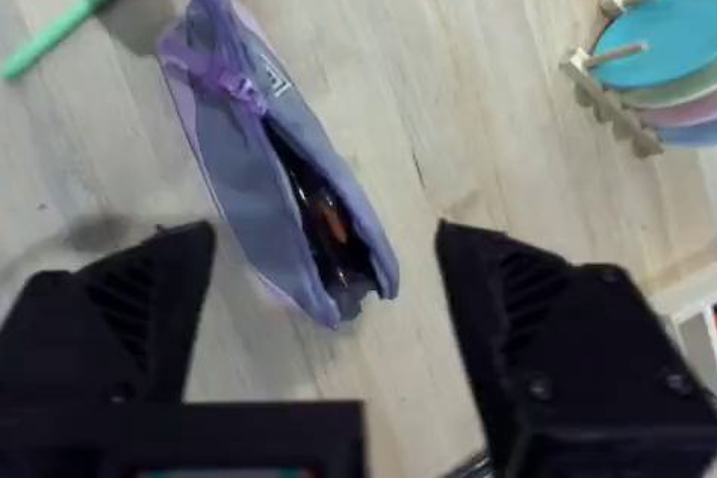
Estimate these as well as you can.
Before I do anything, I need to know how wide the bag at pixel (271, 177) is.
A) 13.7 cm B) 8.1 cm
B
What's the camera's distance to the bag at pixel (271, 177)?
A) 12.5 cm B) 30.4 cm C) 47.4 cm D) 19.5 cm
B
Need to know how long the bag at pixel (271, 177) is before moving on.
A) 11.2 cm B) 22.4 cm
B
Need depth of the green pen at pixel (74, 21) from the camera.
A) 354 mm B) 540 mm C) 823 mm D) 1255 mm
A
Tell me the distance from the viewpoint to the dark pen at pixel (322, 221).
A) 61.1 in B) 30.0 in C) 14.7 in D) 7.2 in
C
